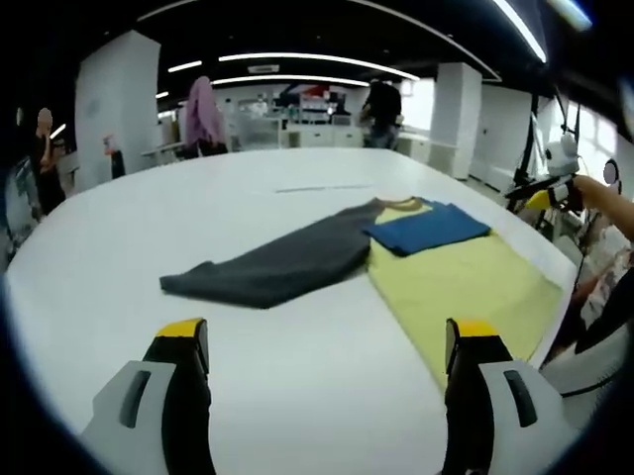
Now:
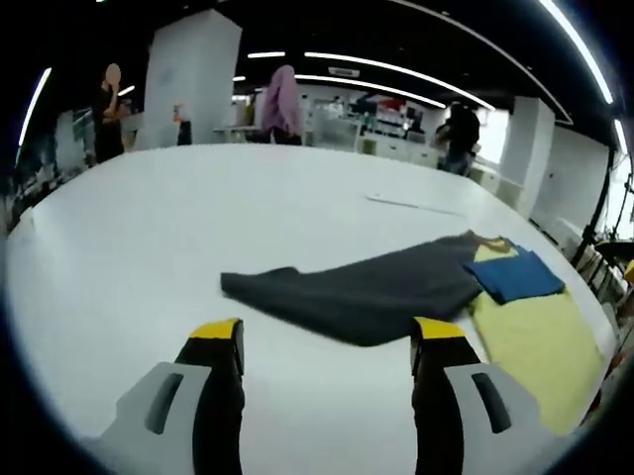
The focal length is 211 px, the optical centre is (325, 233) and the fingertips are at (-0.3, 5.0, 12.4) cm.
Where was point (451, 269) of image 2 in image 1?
[348, 235]
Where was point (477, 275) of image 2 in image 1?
[375, 235]
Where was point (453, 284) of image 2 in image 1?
[348, 247]
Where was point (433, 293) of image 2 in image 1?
[328, 257]
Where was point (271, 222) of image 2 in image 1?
[196, 230]
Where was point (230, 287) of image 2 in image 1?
[167, 286]
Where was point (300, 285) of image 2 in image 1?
[216, 272]
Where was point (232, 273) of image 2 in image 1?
[167, 276]
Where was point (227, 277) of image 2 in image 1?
[164, 279]
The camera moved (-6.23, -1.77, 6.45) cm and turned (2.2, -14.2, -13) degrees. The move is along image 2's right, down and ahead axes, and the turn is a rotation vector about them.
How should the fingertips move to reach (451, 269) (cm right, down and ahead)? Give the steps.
In image 1: (348, 235)
Lens distortion: too large to triangulate
Depth by eye: about 25.8 cm
Right of the camera: about 17.8 cm
Down from the camera: about 5.2 cm
Offset = (right, down, depth) - fingertips = (17.8, 5.2, 25.8) - (-0.3, 5.0, 12.4) = (18.1, 0.2, 13.4) cm
If I closed now, would that point be between the fingertips? no
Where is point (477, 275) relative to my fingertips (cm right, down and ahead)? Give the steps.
In image 1: (375, 235)
Lens distortion: too large to triangulate
Depth by eye: about 24.7 cm
Right of the camera: about 22.4 cm
Down from the camera: about 6.3 cm
Offset = (right, down, depth) - fingertips = (22.4, 6.3, 24.7) - (-0.3, 5.0, 12.4) = (22.7, 1.3, 12.3) cm
If I closed now, would that point be between the fingertips? no
